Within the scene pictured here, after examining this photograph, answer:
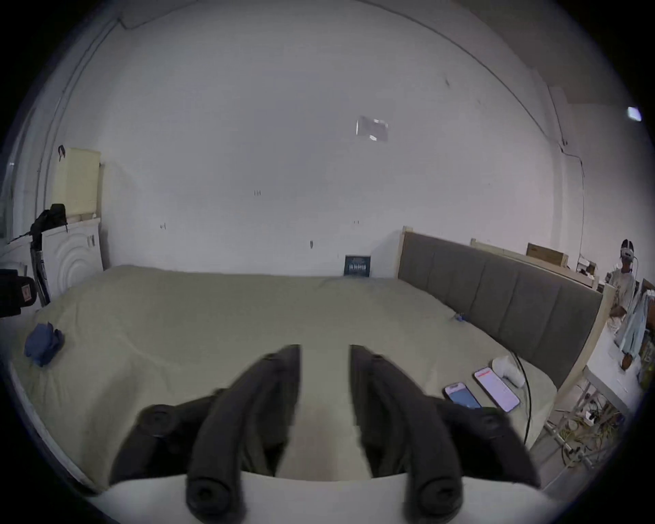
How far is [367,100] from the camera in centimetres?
97.8

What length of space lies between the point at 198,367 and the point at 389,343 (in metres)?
0.531

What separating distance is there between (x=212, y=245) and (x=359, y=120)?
3.921ft

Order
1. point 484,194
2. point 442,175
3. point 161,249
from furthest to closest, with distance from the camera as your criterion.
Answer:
point 484,194 > point 442,175 > point 161,249

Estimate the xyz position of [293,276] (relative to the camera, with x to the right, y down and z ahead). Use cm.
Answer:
(-21.2, 8.4, 117.6)

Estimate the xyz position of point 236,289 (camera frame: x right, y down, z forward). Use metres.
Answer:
(-0.424, 0.124, 0.837)

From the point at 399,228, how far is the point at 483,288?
764 millimetres

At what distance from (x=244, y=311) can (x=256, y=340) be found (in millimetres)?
176

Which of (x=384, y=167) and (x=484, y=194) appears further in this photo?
(x=484, y=194)

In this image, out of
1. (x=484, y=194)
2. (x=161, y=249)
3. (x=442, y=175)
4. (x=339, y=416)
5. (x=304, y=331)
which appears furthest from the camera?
(x=484, y=194)

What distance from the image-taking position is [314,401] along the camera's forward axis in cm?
33.3

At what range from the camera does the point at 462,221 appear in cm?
137.5

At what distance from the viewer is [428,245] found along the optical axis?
3.083 feet

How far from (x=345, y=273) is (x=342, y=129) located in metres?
0.926

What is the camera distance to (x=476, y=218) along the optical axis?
4.619 feet

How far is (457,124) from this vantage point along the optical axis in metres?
1.133

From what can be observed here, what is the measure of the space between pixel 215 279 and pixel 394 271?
1148 mm

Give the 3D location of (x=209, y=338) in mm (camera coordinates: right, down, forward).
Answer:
(-340, 218, 465)

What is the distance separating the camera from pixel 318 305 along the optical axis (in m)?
0.758

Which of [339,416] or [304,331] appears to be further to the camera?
[304,331]

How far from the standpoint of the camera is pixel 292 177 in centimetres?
103.6

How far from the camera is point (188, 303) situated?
626 millimetres

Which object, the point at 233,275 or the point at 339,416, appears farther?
the point at 233,275
